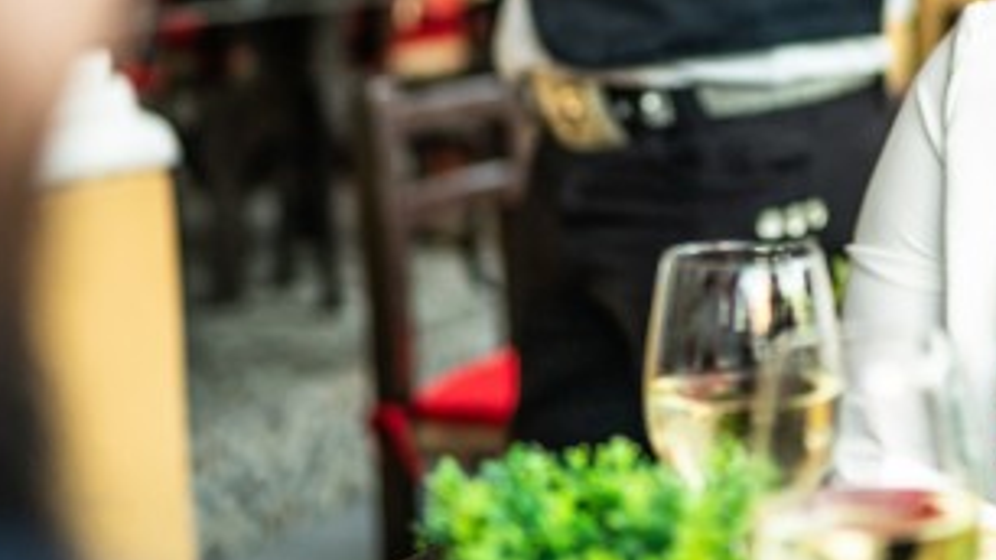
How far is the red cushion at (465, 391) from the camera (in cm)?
385.2
